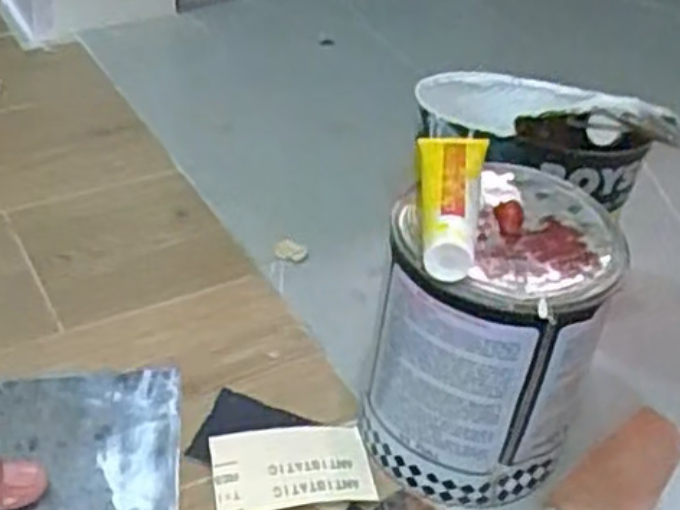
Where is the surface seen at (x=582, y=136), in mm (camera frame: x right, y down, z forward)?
(196, -96, 763)

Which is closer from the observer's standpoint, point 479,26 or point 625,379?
point 625,379

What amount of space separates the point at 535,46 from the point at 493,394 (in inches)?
39.03

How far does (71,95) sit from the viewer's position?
1.183 metres

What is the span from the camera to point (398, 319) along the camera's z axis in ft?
2.135

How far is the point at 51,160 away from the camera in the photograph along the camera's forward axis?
1053mm

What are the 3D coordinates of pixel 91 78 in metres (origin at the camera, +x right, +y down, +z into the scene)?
(-0.335, -0.238, 1.229)

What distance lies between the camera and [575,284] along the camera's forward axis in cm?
61.3

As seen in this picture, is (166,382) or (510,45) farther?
(510,45)

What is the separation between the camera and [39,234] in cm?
93.5

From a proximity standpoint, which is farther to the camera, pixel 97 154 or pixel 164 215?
pixel 97 154

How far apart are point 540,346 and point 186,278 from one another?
404 mm

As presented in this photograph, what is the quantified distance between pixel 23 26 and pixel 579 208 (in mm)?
1027

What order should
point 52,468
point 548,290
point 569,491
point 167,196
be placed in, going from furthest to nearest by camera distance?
point 167,196 → point 569,491 → point 548,290 → point 52,468

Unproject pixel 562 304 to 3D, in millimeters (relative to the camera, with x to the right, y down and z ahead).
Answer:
(140, 31, 592)

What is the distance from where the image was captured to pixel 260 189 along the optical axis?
1478mm

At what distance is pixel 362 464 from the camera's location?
72.1cm

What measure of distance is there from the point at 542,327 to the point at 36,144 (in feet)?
2.354

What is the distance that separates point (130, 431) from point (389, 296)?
320mm

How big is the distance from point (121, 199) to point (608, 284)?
55.2cm

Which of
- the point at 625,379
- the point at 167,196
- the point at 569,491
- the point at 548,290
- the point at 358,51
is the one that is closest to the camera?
the point at 548,290

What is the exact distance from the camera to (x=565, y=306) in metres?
0.593

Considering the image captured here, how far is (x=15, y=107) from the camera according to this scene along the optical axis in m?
1.154
